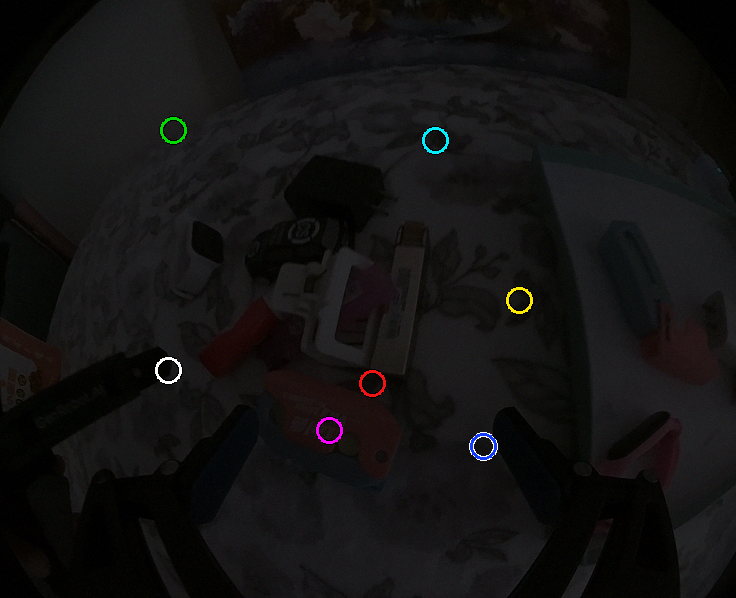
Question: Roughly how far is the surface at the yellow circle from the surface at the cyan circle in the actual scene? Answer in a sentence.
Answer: It comes to 6 inches.

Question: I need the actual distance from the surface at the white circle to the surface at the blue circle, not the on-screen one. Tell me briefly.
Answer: About 7 inches.

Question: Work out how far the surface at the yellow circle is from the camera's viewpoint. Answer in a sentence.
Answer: That's 5 inches.

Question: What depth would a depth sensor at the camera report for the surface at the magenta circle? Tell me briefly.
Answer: Around 4 inches.

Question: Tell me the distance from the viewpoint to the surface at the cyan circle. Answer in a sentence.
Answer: I'd say 7 inches.

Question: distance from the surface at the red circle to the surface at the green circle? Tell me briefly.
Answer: Somewhere around 26 inches.

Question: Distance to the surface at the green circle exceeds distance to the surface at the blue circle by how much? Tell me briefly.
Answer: Approximately 11 inches.

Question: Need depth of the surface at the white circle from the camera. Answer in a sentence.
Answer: Its depth is about 5 inches.

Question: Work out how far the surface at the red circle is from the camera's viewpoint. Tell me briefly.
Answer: Maybe 5 inches.

